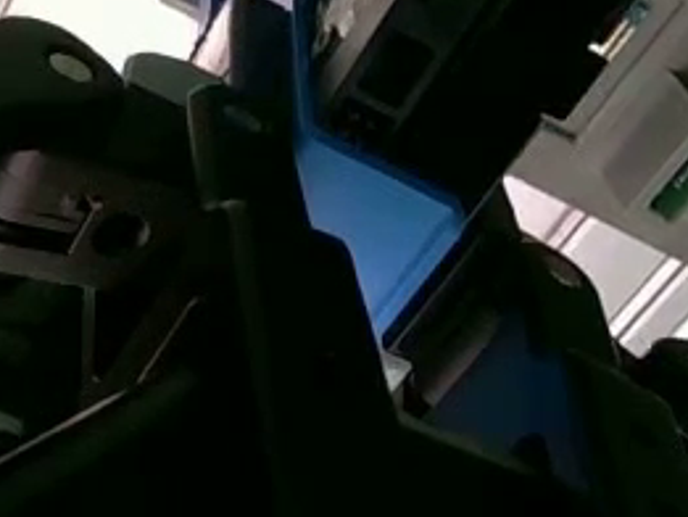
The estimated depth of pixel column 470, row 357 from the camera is 5.0 inches.
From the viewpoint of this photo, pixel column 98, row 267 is 4.2 inches away.
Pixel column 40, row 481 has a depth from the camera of 2.8 inches.
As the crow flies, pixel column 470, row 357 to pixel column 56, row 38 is 2.4 inches.
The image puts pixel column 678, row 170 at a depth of 11.3 inches.
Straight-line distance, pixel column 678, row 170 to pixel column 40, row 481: 9.7 inches.
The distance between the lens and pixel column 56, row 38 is 4.3 inches.
